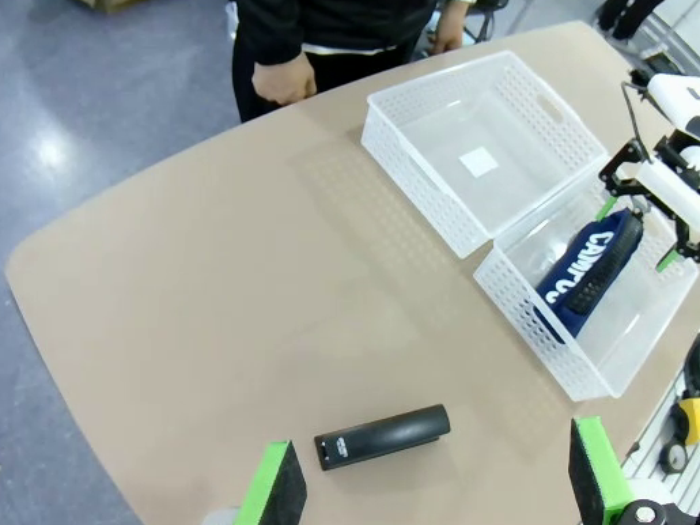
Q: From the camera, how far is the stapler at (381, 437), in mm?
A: approximately 416 millimetres
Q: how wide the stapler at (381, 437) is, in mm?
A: approximately 31 millimetres
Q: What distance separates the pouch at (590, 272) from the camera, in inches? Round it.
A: approximately 20 inches
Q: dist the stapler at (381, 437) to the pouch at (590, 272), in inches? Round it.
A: approximately 11 inches
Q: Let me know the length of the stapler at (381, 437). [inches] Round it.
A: approximately 5 inches
